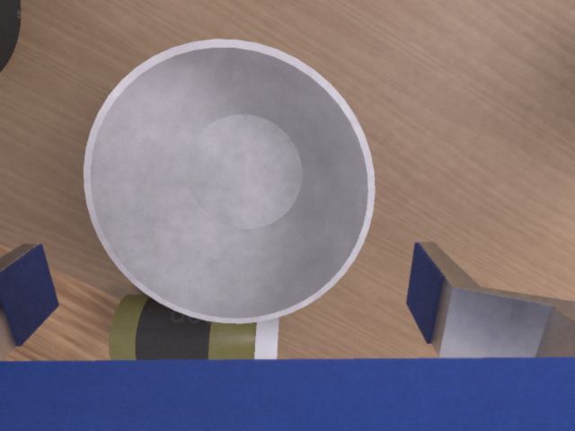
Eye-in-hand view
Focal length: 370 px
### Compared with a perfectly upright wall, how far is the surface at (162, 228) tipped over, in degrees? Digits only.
31

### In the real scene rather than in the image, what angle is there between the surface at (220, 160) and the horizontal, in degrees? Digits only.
0

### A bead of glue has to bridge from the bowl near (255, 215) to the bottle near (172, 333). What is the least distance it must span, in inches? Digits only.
0.9

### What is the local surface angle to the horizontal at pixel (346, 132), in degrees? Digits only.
76

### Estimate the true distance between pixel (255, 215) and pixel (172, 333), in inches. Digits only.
3.3

